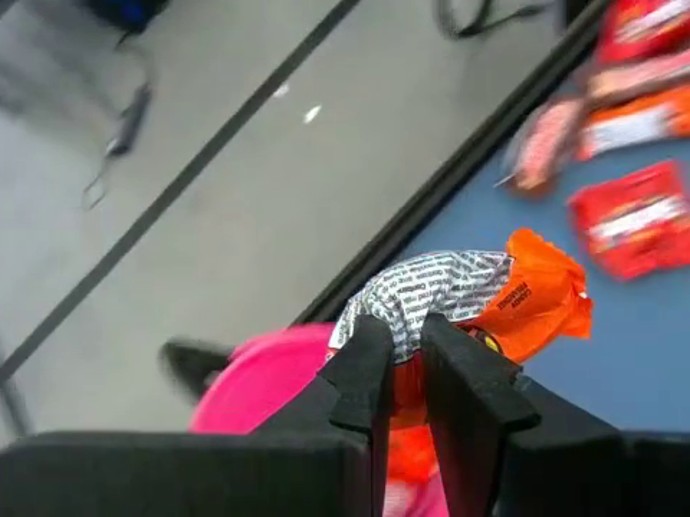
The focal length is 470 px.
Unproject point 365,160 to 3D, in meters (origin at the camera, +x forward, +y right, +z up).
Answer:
(1.384, 0.063, 0.291)

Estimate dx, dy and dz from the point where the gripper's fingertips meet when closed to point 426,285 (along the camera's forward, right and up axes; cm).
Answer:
(0.2, 0.5, 1.4)

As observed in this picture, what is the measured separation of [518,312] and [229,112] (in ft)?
5.57

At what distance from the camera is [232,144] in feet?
5.27

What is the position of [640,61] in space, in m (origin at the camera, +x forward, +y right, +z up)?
(0.334, 0.219, 0.146)

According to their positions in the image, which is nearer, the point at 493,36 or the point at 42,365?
the point at 493,36

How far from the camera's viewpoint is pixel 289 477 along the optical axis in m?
0.04

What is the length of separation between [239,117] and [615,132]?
1.48 meters

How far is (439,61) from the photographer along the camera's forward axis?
4.566 ft

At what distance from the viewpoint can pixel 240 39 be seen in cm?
175.0

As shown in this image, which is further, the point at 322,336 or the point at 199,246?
the point at 199,246

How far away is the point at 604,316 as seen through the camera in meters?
0.31

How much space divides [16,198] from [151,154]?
685mm

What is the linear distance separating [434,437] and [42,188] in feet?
7.29

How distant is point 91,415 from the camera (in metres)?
1.49

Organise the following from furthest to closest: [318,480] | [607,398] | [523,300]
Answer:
[607,398]
[523,300]
[318,480]

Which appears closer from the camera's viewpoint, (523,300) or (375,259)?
(523,300)

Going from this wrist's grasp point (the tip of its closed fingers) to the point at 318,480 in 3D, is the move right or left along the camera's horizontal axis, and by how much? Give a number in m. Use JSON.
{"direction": "left", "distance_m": 0.016}

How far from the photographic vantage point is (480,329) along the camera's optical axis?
0.361 ft

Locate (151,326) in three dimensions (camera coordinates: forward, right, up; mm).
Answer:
(1500, -613, -218)

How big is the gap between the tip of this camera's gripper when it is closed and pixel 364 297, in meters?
0.01

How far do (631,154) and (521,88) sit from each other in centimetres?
9.6

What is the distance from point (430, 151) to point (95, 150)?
1350mm

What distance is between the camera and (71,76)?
2.07 meters

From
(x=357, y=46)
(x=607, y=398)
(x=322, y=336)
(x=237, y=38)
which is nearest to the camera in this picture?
(x=322, y=336)

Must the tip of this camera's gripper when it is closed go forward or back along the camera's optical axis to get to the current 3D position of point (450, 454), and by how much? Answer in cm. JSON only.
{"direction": "back", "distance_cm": 2.8}

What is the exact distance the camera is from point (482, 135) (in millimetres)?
363
